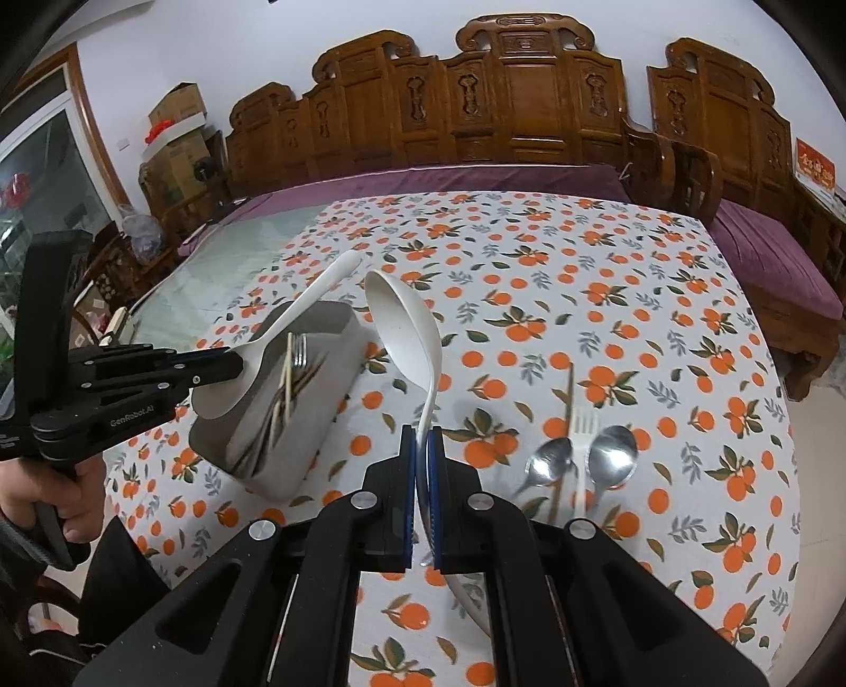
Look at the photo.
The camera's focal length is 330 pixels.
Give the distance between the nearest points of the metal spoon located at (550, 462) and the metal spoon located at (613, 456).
13 mm.
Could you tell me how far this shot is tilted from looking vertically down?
45°.
